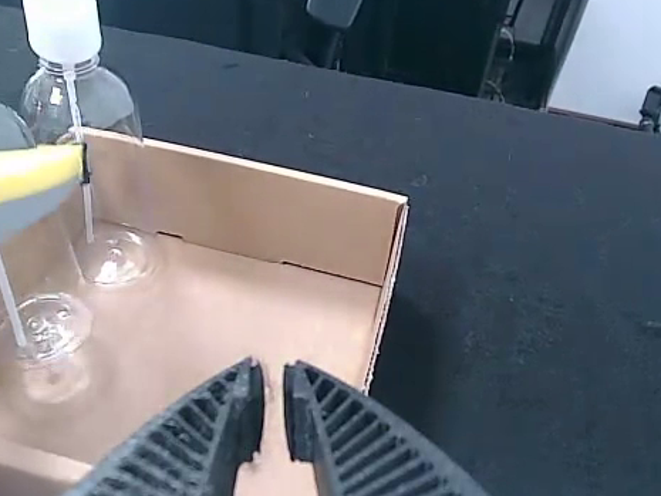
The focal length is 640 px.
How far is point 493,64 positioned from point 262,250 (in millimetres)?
1233

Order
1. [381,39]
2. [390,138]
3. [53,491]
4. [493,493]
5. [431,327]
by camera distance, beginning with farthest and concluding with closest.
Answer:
1. [381,39]
2. [390,138]
3. [431,327]
4. [493,493]
5. [53,491]

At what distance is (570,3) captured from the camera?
1.341m

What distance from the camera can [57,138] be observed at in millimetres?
229

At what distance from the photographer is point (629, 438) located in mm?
245

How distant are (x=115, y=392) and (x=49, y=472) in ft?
0.227

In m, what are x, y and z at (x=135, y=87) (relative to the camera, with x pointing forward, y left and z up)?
(0.398, 0.120, 0.099)

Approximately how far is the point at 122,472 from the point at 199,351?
6.44 inches

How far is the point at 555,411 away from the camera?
0.251m

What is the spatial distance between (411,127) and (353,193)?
14.3 centimetres

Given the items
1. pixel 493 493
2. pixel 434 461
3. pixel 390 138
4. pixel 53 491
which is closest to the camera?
pixel 434 461

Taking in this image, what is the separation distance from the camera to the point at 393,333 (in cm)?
27.3

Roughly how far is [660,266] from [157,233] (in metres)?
0.241

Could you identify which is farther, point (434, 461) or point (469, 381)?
point (469, 381)

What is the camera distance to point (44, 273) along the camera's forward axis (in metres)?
0.283

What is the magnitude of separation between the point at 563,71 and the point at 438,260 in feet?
4.073

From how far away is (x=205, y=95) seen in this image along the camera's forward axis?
397 mm

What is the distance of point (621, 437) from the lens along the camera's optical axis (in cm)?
24.6

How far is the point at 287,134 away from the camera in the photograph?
14.72 inches

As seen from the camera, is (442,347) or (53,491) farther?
(442,347)

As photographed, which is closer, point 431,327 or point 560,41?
point 431,327

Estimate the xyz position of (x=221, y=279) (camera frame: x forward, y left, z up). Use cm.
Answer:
(28.7, 4.9, -1.4)

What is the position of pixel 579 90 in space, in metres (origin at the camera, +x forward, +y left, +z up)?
(1.385, -0.522, 0.331)
